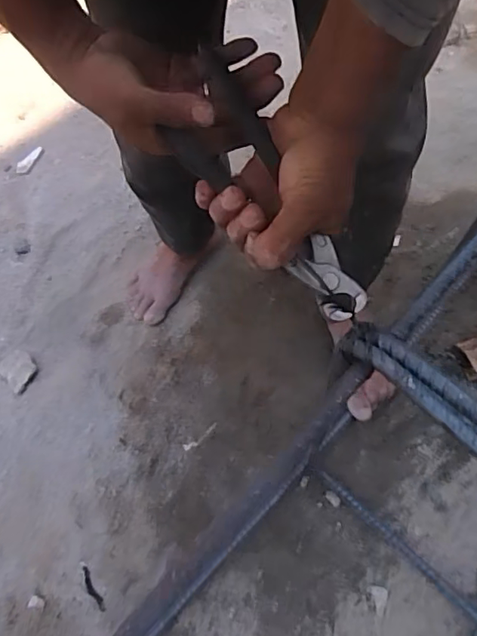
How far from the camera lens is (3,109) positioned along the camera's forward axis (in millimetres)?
1084

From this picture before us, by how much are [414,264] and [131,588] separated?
66.0 centimetres

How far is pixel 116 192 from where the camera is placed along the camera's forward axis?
999mm

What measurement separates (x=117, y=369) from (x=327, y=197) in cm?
56.7

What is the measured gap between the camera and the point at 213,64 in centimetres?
38.0

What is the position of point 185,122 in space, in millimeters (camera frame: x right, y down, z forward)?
(-36, -133, 355)

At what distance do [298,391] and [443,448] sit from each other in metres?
0.217

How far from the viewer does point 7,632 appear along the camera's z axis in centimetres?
69.8

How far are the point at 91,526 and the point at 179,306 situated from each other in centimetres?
33.9

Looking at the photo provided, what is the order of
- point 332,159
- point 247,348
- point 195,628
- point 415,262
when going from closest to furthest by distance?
point 332,159 → point 195,628 → point 247,348 → point 415,262

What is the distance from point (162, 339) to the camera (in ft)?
2.850

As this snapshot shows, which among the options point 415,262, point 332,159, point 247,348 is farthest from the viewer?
point 415,262

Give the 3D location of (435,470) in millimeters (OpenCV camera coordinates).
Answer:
(273, 205, 793)

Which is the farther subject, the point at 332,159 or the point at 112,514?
the point at 112,514

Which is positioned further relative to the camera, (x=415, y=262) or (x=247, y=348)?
(x=415, y=262)

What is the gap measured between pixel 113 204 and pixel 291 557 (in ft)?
2.113

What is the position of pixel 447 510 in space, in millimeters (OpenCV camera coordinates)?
(279, 252, 773)

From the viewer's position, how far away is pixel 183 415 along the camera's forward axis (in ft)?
2.675

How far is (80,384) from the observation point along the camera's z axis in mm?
824

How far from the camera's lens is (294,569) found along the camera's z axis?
2.450 ft

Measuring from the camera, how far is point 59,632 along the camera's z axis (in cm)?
70.4

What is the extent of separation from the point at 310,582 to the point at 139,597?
0.712 ft
